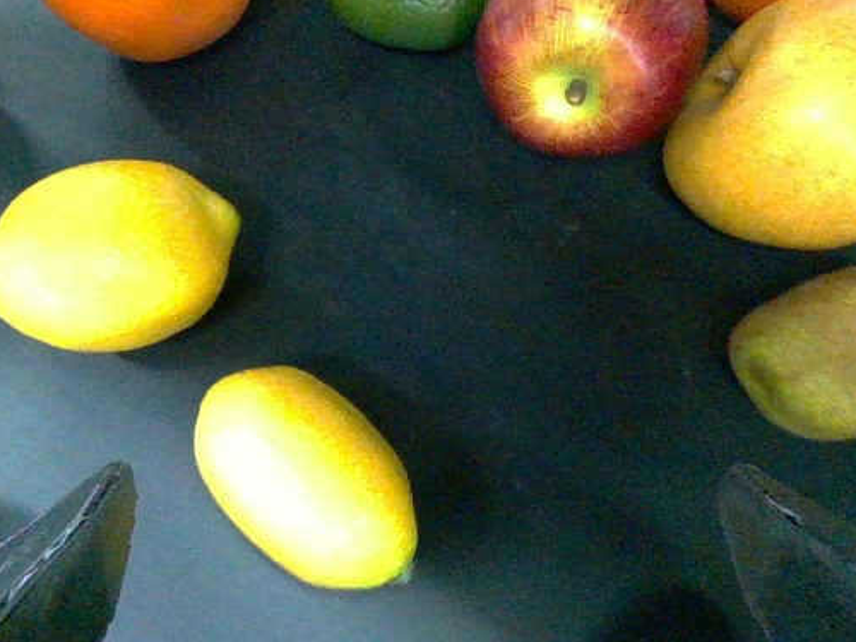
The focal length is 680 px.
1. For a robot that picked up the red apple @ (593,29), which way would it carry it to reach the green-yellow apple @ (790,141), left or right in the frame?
right
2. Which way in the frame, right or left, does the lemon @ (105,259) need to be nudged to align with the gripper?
right
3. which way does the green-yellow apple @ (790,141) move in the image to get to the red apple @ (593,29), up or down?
up
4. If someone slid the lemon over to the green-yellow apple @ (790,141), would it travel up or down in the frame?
up
